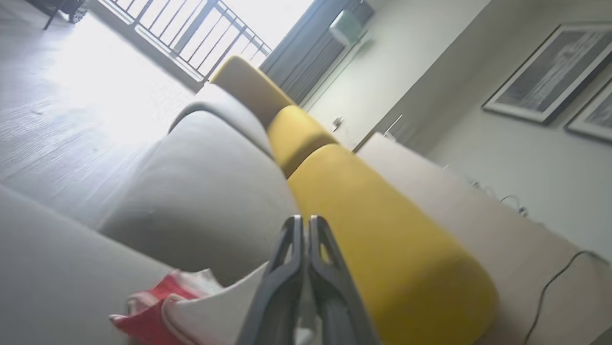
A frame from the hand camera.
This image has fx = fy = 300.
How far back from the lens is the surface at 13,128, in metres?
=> 0.927 metres
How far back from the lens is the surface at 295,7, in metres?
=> 3.381 metres
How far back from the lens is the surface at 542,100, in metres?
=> 1.369 metres
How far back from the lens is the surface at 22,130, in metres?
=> 0.958 metres
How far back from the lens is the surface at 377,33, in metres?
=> 2.836 metres
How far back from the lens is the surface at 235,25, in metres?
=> 3.337 metres
